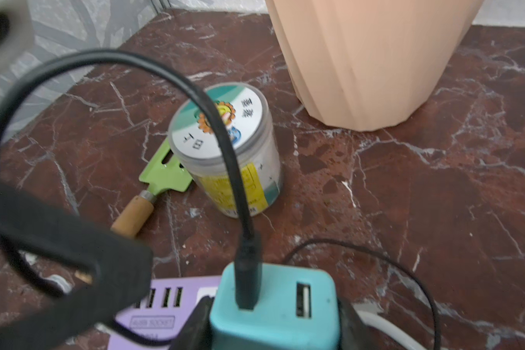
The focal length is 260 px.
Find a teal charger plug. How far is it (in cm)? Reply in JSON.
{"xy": [275, 344], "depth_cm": 7.4}
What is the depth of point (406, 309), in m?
0.18
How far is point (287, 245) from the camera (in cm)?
22.7
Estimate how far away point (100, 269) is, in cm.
7.4
